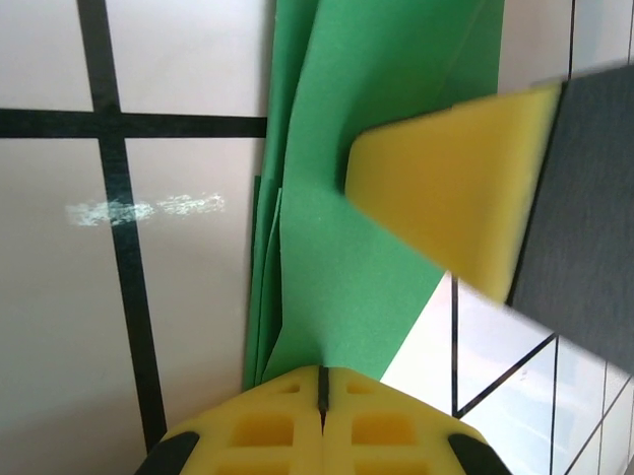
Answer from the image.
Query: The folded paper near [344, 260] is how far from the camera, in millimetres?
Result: ~94 mm.
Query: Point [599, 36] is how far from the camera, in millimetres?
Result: ~207 mm.
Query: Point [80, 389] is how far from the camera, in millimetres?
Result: ~63 mm.
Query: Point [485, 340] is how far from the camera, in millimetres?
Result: ~153 mm.
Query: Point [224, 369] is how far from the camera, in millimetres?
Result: ~80 mm.
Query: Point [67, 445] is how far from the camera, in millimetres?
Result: ~62 mm.
